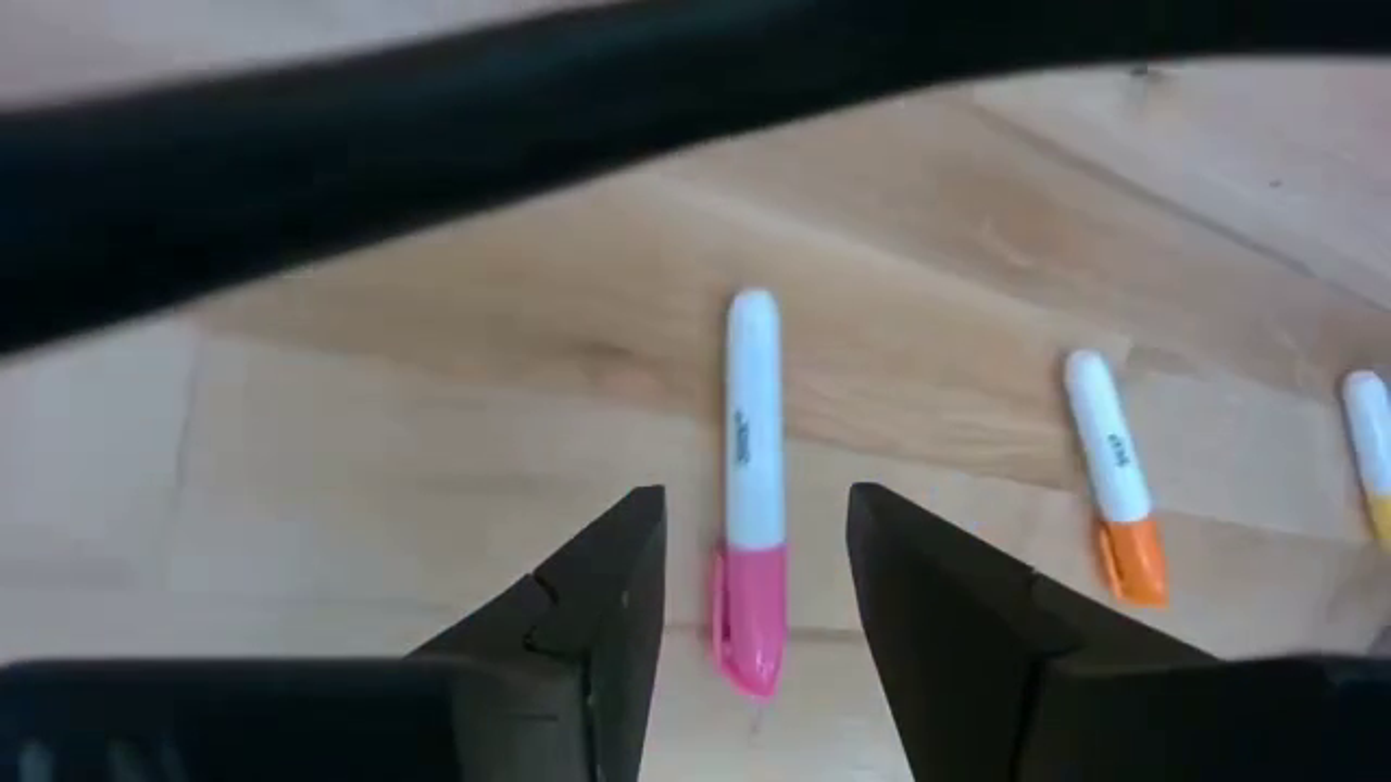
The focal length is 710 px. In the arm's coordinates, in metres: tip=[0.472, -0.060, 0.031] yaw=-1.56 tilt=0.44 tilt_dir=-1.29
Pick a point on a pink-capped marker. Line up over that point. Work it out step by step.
Pink-capped marker: pixel (746, 498)
Going straight down, the gripper lands at: (673, 453)
Error right in the image: about 0.013 m
Error up in the image: about -0.009 m
Image right, in the arm's axes = (cos(yaw), sin(yaw)) = (cos(-1.56), sin(-1.56)) = (0.011, -1.000)
Image up, in the arm's axes = (-sin(yaw), cos(yaw)) = (1.000, 0.011)
Move = error right * image right + error up * image up = 0.013 * (0.011, -1.000) + (-0.009) * (1.000, 0.011) = (-0.009, -0.013) m
New position = tip + move = (0.472, -0.060) + (-0.009, -0.013) = (0.463, -0.073) m
Distance to move = sqrt((-0.009)^2 + (-0.013)^2) = 0.016 m
Lined up before moving (within 0.02 m)? 0.016 < 0.02, so yes
